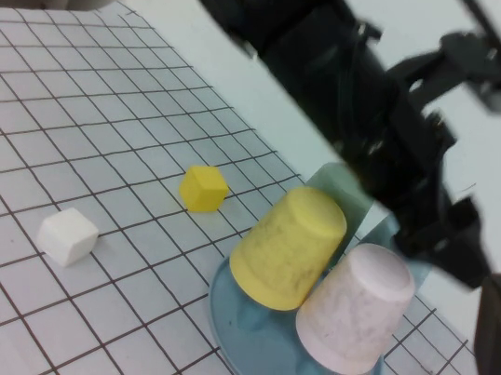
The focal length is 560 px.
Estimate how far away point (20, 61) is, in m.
0.576
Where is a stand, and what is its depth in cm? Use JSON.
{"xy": [230, 303], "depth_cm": 46.3}
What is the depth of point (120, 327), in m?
0.406
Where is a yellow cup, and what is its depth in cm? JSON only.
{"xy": [286, 247], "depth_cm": 38.4}
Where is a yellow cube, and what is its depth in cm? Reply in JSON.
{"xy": [203, 188], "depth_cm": 51.7}
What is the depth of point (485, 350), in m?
0.109
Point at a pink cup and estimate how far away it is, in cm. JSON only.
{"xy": [358, 308], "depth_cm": 36.1}
